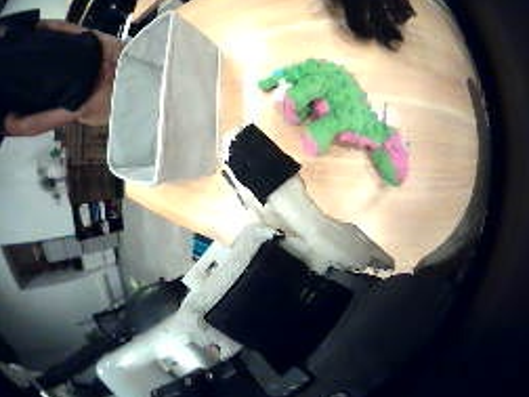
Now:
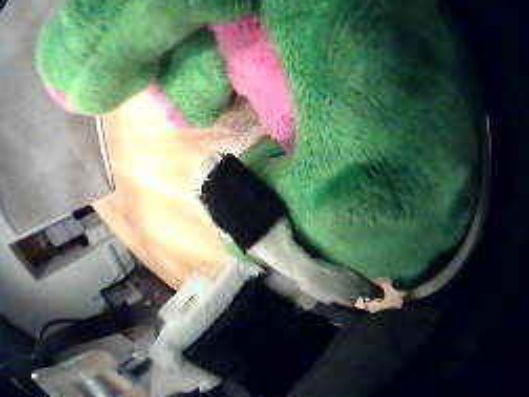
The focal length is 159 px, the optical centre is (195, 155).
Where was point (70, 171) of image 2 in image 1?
[202, 152]
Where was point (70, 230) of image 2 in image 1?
[67, 249]
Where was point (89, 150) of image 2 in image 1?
[211, 144]
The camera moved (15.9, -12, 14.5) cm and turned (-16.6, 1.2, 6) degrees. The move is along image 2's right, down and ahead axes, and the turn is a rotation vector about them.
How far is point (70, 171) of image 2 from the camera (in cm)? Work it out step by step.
Match in image 1: (202, 152)
Lens distortion: too large to triangulate
Estimated depth ≈ 16.6 cm
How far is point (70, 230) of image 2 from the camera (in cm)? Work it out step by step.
Match in image 1: (67, 249)
Lens distortion: too large to triangulate
Estimated depth ≈ 216.9 cm
